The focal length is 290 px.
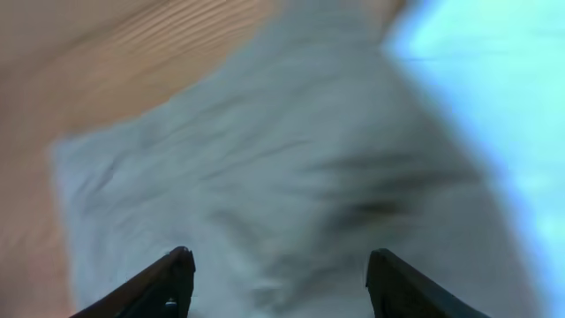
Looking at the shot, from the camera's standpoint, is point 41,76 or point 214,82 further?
point 41,76

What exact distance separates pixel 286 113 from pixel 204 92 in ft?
0.349

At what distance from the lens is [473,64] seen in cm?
27.0

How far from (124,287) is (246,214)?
0.886 feet

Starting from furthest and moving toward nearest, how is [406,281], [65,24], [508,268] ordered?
[65,24], [508,268], [406,281]

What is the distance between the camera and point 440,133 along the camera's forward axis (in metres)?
0.278

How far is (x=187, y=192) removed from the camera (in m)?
0.353

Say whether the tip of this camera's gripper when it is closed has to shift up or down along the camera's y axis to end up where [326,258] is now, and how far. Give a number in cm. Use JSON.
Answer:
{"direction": "down", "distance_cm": 7.4}

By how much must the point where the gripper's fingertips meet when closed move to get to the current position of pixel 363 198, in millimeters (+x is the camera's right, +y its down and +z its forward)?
(87, 8, 203)

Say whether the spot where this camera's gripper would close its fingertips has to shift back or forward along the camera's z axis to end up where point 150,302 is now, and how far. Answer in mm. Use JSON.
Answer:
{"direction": "back", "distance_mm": 29}

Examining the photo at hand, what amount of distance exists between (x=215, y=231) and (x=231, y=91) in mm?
168

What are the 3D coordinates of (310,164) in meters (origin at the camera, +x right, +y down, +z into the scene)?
(0.033, 0.008, 0.313)

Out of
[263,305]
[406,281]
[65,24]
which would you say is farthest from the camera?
[65,24]

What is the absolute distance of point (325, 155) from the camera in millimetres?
308

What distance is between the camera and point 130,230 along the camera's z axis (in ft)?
1.236

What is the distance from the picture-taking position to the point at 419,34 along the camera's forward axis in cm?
28.2

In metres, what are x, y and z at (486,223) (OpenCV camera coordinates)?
(0.196, 0.062, 0.269)

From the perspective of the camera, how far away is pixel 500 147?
0.265 meters

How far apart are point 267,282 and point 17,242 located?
0.398 meters

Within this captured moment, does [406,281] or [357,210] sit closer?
[406,281]

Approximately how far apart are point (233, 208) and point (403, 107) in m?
0.215

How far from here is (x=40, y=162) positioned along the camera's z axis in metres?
0.418

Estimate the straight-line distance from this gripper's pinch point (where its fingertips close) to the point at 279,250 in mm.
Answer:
239

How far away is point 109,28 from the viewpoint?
0.382 m

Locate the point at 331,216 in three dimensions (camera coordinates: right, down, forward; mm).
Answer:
(55, 63, 307)

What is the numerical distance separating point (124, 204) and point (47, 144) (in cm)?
15.9

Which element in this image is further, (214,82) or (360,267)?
(214,82)
